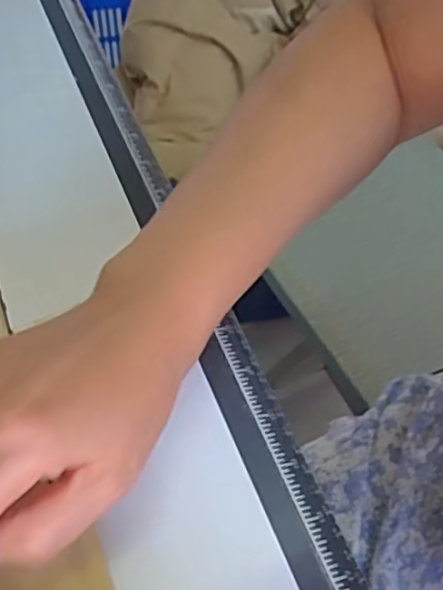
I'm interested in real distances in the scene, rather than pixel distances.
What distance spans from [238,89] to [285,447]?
72.4cm

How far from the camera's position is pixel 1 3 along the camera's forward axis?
19.29 inches

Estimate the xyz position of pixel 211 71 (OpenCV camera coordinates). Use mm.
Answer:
(-16, -293, 903)

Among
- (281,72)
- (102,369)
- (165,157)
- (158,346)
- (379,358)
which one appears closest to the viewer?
(102,369)

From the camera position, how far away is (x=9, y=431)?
199 mm

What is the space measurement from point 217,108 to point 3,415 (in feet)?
2.525

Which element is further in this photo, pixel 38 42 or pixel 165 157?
pixel 165 157

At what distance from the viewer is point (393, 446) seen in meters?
0.449

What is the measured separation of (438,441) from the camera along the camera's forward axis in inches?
17.03

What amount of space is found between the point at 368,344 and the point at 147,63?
1.571ft

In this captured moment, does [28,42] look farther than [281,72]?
Yes

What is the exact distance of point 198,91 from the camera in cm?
90.0

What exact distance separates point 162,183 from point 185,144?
0.499 m

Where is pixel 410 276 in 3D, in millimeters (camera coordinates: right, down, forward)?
(199, -18, 718)

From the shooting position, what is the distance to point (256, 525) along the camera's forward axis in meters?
0.271

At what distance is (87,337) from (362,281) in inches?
20.50

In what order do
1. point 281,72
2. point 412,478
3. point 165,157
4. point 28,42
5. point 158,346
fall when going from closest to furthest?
point 158,346 → point 281,72 → point 412,478 → point 28,42 → point 165,157

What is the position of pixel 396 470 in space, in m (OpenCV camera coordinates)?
(0.116, 0.118, 0.439)

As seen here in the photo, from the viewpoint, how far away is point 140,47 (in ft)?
2.887

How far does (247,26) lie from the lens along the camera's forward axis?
933mm

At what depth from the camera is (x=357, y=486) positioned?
0.436 m

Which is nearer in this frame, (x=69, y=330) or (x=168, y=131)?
(x=69, y=330)

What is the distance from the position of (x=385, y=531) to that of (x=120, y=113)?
31.7cm
